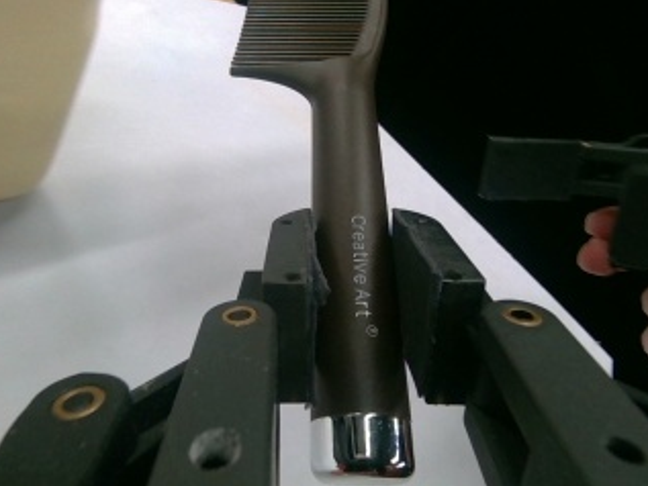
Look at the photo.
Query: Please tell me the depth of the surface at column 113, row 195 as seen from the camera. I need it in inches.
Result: About 8 in.
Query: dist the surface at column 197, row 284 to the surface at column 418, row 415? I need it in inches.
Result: About 5 in.
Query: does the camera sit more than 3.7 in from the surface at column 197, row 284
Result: Yep.
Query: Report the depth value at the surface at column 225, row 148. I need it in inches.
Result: About 11 in.
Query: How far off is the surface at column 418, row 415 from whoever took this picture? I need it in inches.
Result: About 9 in.
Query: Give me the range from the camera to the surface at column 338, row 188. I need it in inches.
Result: About 4 in.
